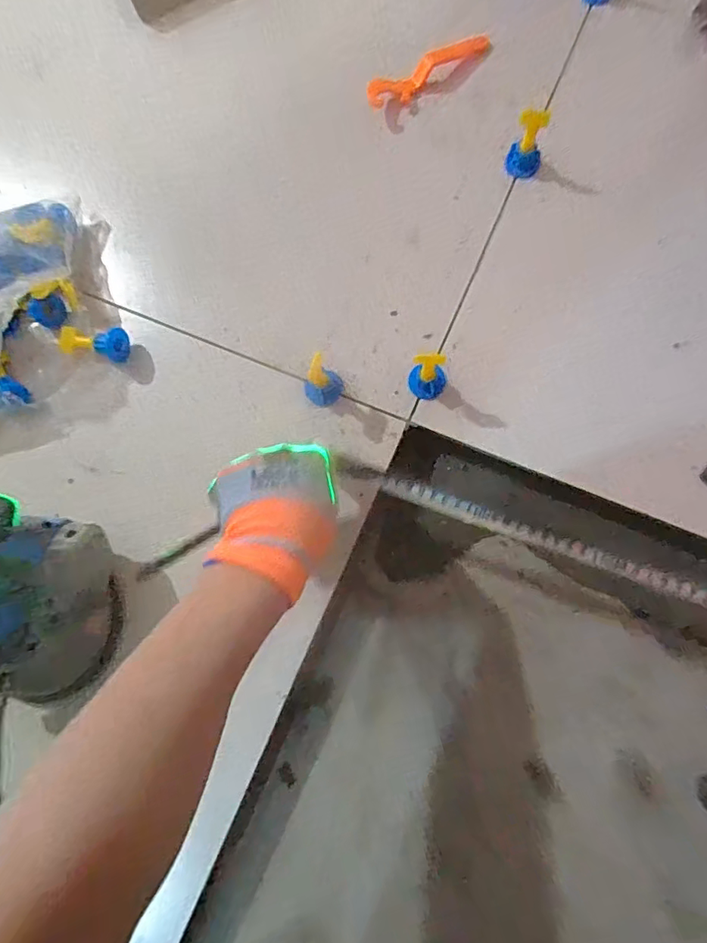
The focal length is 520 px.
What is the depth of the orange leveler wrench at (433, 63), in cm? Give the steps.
Edge pixels: (368, 103), (491, 43)
Real size parallel to the image plane ≈ 13.9 cm
Size in the image = √((491 - 368)² + (103 - 43)²) = 137 px
Distance from the camera = focal length × real size / size in the image = 520 × 13.9 / 137 = 52.8 cm
